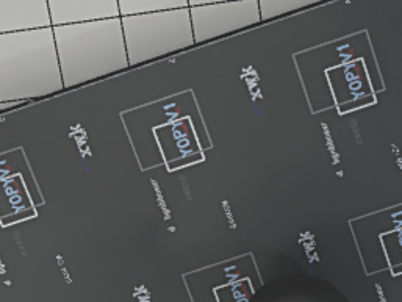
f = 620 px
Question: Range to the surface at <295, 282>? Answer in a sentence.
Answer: From the lens, the surface at <295, 282> is about 19.6 cm away.

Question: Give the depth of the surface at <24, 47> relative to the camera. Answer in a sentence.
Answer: The scene depth at the surface at <24, 47> is 23.3 cm.

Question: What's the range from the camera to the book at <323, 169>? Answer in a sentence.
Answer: In this image, the depth of the book at <323, 169> is roughly 20.6 cm.

